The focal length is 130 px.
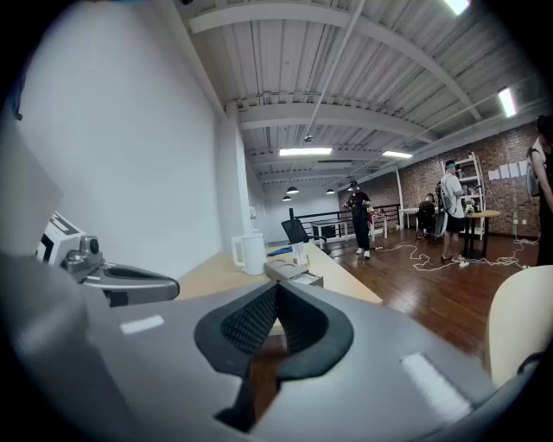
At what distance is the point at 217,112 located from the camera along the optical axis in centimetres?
143.0

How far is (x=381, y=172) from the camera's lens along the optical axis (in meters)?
4.412

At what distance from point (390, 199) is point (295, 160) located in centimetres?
394.9

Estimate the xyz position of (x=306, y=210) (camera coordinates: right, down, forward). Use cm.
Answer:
(104.1, -30.6, 500.0)

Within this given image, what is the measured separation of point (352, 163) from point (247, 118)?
415.3 cm

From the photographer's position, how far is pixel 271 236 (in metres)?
4.895

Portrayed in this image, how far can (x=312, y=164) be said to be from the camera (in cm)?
441.3

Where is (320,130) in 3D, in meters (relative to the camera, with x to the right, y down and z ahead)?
(1.001, -2.115, 2.730)

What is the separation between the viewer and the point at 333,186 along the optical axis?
4.977 meters

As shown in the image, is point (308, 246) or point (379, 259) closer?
point (308, 246)

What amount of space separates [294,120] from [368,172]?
458.0 centimetres

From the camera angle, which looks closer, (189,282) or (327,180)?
(189,282)

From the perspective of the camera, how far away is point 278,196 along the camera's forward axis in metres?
4.925

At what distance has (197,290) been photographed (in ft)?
1.748

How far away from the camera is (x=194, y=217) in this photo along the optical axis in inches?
38.19

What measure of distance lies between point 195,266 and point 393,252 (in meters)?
3.384

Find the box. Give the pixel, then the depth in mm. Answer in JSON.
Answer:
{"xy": [294, 273], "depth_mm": 539}

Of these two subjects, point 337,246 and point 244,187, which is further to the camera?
point 337,246
